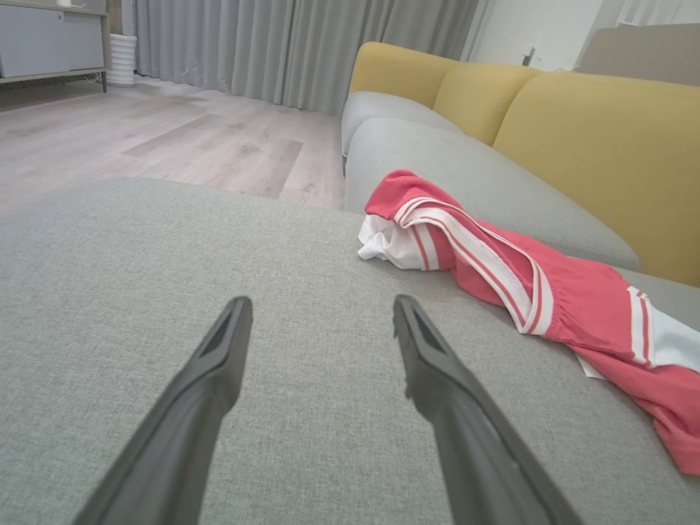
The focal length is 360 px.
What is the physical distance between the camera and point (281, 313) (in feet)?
0.863

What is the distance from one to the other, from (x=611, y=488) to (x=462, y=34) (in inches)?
152.84

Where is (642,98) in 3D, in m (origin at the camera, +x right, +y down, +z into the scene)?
(0.723, -0.406, 0.922)

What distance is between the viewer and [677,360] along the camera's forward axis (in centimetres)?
27.9

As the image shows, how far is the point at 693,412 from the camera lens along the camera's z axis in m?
0.240

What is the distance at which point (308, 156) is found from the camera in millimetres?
2086

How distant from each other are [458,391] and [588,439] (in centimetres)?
22.4

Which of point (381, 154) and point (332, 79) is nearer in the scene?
point (381, 154)

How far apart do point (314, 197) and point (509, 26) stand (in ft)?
6.654

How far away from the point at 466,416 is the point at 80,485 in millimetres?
181

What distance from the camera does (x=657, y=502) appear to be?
8.14 inches

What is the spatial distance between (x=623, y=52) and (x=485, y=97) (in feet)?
1.781

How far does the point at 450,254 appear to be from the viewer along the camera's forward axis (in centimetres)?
34.0

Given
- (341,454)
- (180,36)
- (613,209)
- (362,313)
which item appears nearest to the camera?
(341,454)

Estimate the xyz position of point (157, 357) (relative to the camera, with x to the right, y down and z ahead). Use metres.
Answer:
(-0.119, 0.059, 0.207)

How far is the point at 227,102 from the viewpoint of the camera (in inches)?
118.88

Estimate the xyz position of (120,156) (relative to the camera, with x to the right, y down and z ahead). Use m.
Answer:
(-0.992, -0.463, 1.470)

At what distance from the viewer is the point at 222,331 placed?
3.38 inches

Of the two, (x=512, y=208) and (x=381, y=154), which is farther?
(x=381, y=154)

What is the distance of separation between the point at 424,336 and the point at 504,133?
66.96 inches

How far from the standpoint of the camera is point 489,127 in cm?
170.5

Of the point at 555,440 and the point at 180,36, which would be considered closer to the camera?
the point at 555,440

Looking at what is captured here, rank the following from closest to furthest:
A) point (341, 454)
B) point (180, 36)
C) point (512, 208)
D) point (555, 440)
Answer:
point (341, 454)
point (555, 440)
point (512, 208)
point (180, 36)
